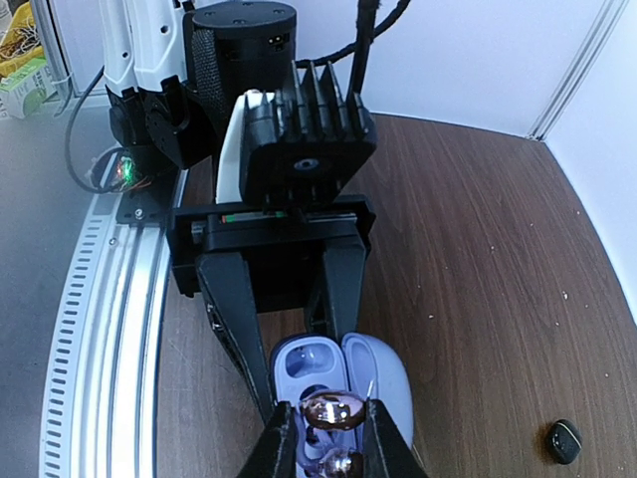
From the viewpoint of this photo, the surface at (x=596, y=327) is 38.1 centimetres away.
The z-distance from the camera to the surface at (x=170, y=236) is 14.4 centimetres.
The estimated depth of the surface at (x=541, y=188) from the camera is 53.1 centimetres.
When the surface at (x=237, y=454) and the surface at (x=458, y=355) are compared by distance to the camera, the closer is the surface at (x=237, y=454).
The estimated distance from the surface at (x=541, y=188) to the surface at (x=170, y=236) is 61.9 centimetres.
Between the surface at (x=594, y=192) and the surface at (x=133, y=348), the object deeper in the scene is the surface at (x=594, y=192).
